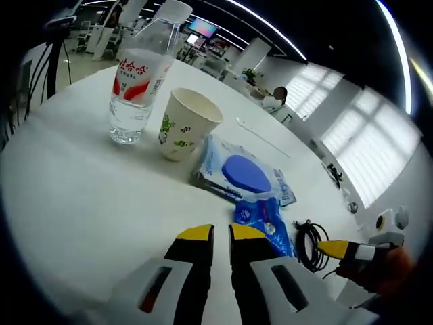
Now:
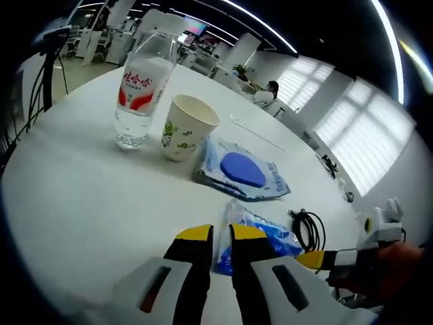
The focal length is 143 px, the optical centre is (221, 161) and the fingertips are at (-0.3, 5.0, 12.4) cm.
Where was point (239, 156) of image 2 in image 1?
[244, 159]
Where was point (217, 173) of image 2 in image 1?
[218, 177]
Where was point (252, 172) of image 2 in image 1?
[257, 178]
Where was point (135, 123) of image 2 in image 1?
[129, 115]
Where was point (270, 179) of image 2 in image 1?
[276, 187]
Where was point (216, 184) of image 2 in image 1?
[215, 189]
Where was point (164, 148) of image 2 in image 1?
[161, 145]
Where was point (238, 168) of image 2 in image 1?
[241, 173]
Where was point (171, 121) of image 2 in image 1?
[168, 115]
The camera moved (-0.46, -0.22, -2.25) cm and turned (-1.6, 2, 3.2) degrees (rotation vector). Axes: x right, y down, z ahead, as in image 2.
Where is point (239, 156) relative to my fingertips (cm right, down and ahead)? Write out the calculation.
Same point in image 1: (244, 159)
Lens distortion: small
With the camera's turn undone = (244, 159) rotated by (1.6, -2, -3.2) degrees = (239, 154)
Parallax in y = 154 - 156 = -2 px, too small to triangulate
Depth: about 30.3 cm
Right of the camera = (x - centre x) * depth / focal length = (239 - 221) * 30.3 / 143 = 3.8 cm
Down from the camera = (y - centre y) * depth / focal length = (156 - 161) * 30.3 / 143 = -1.1 cm
From the fingertips = (right, down, depth) - fingertips = (3.8, -1.1, 30.3) - (-0.3, 5.0, 12.4) = (4.1, -6.1, 17.9) cm
Between the fingers? no
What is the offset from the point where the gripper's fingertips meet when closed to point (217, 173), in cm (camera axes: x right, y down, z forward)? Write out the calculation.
Same point in image 1: (218, 177)
Lens distortion: small
With the camera's turn undone = (218, 177) rotated by (1.6, -2, -3.2) degrees = (214, 173)
Parallax in x = 214 - 217 = -3 px, too small to triangulate
Depth: about 22.6 cm
Right of the camera = (x - centre x) * depth / focal length = (217 - 221) * 22.6 / 143 = -0.6 cm
Down from the camera = (y - centre y) * depth / focal length = (173 - 161) * 22.6 / 143 = 1.9 cm
From the fingertips = (right, down, depth) - fingertips = (-0.6, 1.9, 22.6) - (-0.3, 5.0, 12.4) = (-0.3, -3.1, 10.2) cm
Between the fingers? no
